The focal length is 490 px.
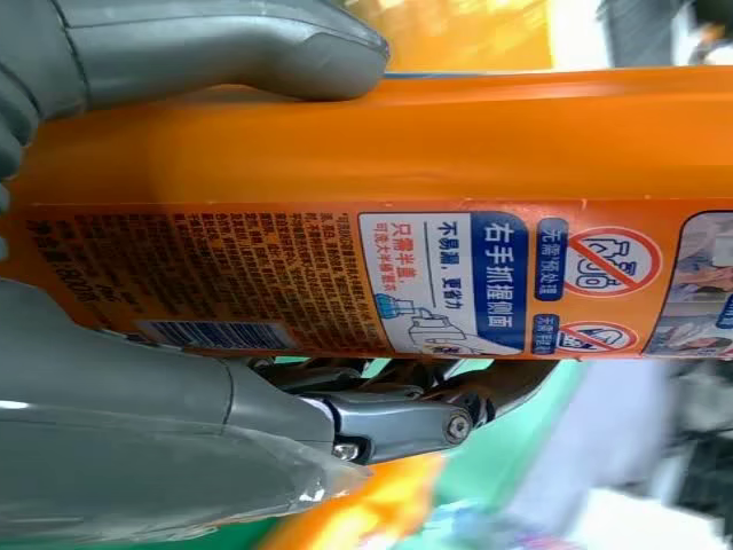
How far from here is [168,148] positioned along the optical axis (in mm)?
105

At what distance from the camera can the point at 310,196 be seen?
0.10 metres

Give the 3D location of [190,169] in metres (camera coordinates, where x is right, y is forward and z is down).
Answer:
(-0.035, 0.104, -0.022)

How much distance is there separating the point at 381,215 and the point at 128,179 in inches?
2.12

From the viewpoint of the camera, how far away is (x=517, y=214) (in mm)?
92

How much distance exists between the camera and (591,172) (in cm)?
8.7

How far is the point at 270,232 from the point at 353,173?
22mm

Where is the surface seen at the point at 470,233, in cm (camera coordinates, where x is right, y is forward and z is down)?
(2.1, 9.7, -0.8)

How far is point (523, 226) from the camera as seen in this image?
0.09m

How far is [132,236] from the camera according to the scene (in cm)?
11.3

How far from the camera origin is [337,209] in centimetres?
9.9

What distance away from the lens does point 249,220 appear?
10.5 centimetres

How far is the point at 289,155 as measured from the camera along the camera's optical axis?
0.10 m

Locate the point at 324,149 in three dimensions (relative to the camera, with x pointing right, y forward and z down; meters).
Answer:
(-0.008, 0.099, -0.025)
